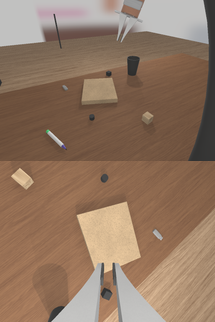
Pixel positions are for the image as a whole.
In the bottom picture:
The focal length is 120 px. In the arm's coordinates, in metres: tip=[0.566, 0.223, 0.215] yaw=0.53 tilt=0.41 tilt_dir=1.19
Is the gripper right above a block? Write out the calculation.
Block: pixel (106, 294)
Spot straight below the gripper: (81, 242)
Offset right in the picture ≈ 0.074 m
Offset up in the picture ≈ -0.167 m
Picture right, in the arm's axes = (cos(yaw), sin(yaw)) = (cos(0.53), sin(0.53)) = (0.863, 0.506)
Picture up, in the arm's axes = (-sin(yaw), cos(yaw)) = (-0.506, 0.863)
Move = offset right * picture right + offset up * picture up = 0.074 * (0.863, 0.506) + (-0.167) * (-0.506, 0.863) = (0.148, -0.107) m
Target = tip + move = (0.566, 0.223) + (0.148, -0.107) = (0.714, 0.116) m
Length of the move = sqrt(0.148^2 + (-0.107)^2) = 0.183 m
Lined up (within 0.02 m)? 0.183 >= 0.02, so no
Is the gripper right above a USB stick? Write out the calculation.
USB stick: pixel (157, 234)
Spot straight below the gripper: (81, 242)
Offset right in the picture ≈ 0.282 m
Offset up in the picture ≈ 0.022 m
Picture right, in the arm's axes = (cos(yaw), sin(yaw)) = (cos(0.53), sin(0.53)) = (0.863, 0.506)
Picture up, in the arm's axes = (-sin(yaw), cos(yaw)) = (-0.506, 0.863)
Move = offset right * picture right + offset up * picture up = 0.282 * (0.863, 0.506) + 0.022 * (-0.506, 0.863) = (0.232, 0.162) m
Target = tip + move = (0.566, 0.223) + (0.232, 0.162) = (0.798, 0.385) m
Length of the move = sqrt(0.232^2 + 0.162^2) = 0.283 m
Lined up (within 0.02 m)? 0.283 >= 0.02, so no
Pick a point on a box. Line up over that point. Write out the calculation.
Box: pixel (109, 235)
Spot straight below the gripper: (81, 242)
Offset right in the picture ≈ 0.085 m
Offset up in the picture ≈ 0.021 m
Picture right, in the arm's axes = (cos(yaw), sin(yaw)) = (cos(0.53), sin(0.53)) = (0.863, 0.506)
Picture up, in the arm's axes = (-sin(yaw), cos(yaw)) = (-0.506, 0.863)
Move = offset right * picture right + offset up * picture up = 0.085 * (0.863, 0.506) + 0.021 * (-0.506, 0.863) = (0.063, 0.061) m
Target = tip + move = (0.566, 0.223) + (0.063, 0.061) = (0.629, 0.284) m
Length of the move = sqrt(0.063^2 + 0.061^2) = 0.088 m
Lined up already (within 0.02 m)? 0.088 >= 0.02, so no
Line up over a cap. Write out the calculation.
Cap: pixel (104, 178)
Spot straight below the gripper: (81, 242)
Offset right in the picture ≈ 0.071 m
Offset up in the picture ≈ 0.195 m
Picture right, in the arm's axes = (cos(yaw), sin(yaw)) = (cos(0.53), sin(0.53)) = (0.863, 0.506)
Picture up, in the arm's axes = (-sin(yaw), cos(yaw)) = (-0.506, 0.863)
Move = offset right * picture right + offset up * picture up = 0.071 * (0.863, 0.506) + 0.195 * (-0.506, 0.863) = (-0.037, 0.204) m
Target = tip + move = (0.566, 0.223) + (-0.037, 0.204) = (0.529, 0.427) m
Length of the move = sqrt((-0.037)^2 + 0.204^2) = 0.207 m
Lined up already (within 0.02 m)? 0.207 >= 0.02, so no
